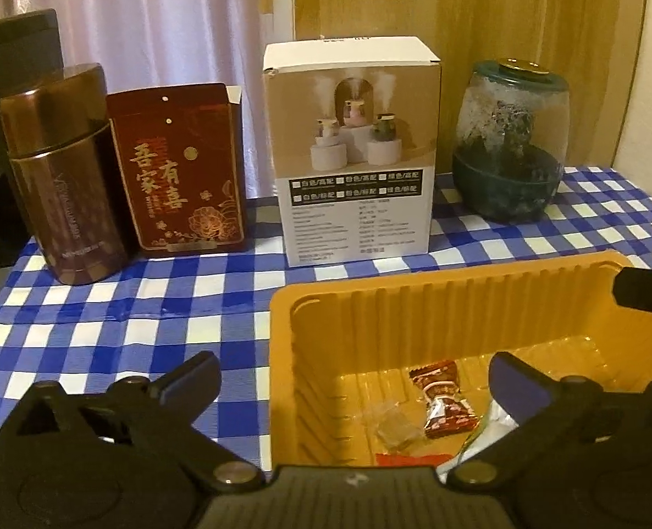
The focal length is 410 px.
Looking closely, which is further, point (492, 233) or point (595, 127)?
point (595, 127)

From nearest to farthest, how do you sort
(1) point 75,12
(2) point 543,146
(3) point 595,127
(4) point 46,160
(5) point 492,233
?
(4) point 46,160 < (2) point 543,146 < (5) point 492,233 < (3) point 595,127 < (1) point 75,12

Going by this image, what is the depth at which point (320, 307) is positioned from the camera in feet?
0.854

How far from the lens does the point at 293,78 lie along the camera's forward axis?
27.5 cm

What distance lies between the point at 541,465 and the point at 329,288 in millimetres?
210

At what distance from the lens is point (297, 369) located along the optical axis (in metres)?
0.222

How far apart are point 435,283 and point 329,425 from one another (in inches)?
4.51

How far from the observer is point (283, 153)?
1.020 ft

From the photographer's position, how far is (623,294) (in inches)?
5.84

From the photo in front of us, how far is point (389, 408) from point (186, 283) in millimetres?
215

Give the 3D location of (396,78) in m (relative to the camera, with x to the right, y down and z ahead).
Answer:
(0.050, -0.137, 0.277)

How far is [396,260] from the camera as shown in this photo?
381 millimetres

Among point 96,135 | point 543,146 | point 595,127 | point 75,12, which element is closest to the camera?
point 96,135

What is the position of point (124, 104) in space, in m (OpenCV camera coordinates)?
(-0.168, -0.130, 0.291)

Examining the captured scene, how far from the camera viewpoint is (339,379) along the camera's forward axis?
280 millimetres

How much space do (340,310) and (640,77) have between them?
59.0 centimetres

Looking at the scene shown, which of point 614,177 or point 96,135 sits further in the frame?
point 614,177

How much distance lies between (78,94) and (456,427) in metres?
0.388

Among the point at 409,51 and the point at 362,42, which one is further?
the point at 362,42

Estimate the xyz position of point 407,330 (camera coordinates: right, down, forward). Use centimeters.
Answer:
(5.5, 4.5, 27.3)

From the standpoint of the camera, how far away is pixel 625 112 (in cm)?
48.8

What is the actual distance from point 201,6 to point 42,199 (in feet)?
3.161

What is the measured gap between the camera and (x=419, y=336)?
276 millimetres
